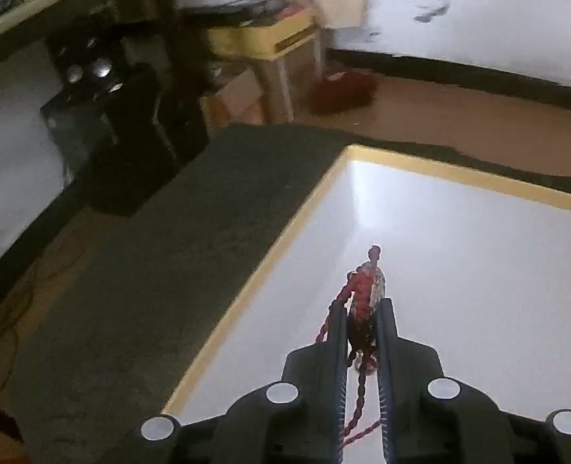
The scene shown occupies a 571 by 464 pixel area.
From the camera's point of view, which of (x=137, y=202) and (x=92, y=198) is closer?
(x=137, y=202)

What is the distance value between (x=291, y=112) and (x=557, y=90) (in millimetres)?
1055

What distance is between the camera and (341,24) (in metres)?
1.388

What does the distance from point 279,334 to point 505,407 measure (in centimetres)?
19.5

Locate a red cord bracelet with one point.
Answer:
[368,287]

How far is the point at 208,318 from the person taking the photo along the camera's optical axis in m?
0.382

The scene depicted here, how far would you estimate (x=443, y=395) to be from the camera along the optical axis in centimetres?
7.4

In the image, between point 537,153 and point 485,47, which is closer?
point 537,153

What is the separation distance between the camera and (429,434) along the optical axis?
6.8 cm

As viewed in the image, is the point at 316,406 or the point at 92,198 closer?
the point at 316,406

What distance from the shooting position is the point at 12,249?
1095 mm

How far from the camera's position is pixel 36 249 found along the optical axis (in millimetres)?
1175

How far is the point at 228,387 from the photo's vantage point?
0.889 ft

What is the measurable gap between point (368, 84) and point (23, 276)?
1438mm

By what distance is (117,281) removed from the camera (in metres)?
0.438

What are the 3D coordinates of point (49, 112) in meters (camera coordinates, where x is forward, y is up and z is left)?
(0.991, 0.329, 0.704)

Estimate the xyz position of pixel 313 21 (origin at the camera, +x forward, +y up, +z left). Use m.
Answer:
(1.286, 0.746, -0.076)

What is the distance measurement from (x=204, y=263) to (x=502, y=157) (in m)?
1.086
